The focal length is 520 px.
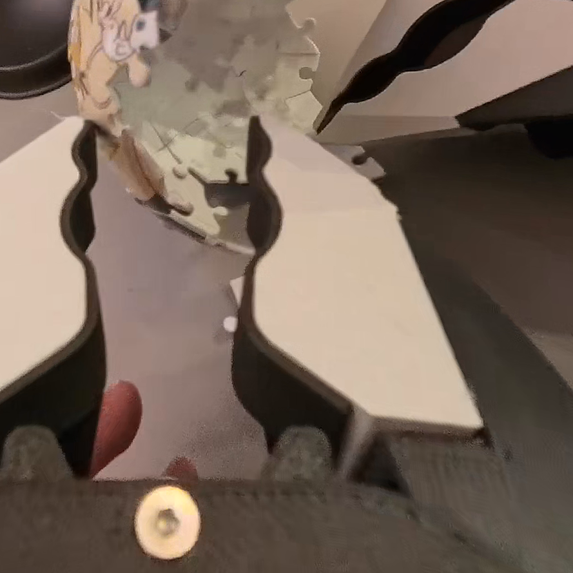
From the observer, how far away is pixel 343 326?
7.9cm

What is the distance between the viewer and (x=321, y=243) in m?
0.09

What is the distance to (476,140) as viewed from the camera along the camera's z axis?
22.1cm

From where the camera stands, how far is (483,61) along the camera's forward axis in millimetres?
158

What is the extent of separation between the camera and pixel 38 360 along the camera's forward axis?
66mm

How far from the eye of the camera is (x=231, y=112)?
0.19 meters

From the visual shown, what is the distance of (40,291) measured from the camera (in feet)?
0.24
